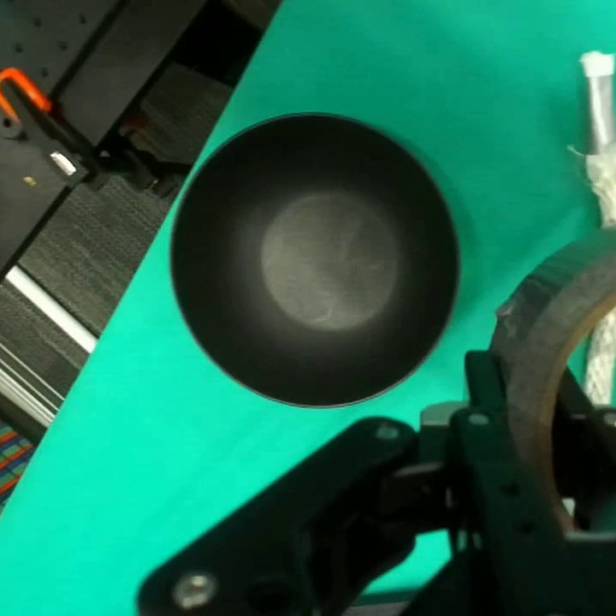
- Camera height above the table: 424 millimetres
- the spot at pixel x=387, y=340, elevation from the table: 24 millimetres
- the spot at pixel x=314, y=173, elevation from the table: 16 millimetres
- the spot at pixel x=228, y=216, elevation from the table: 33 millimetres
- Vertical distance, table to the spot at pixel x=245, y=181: 35 millimetres
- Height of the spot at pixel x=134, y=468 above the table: 0 millimetres
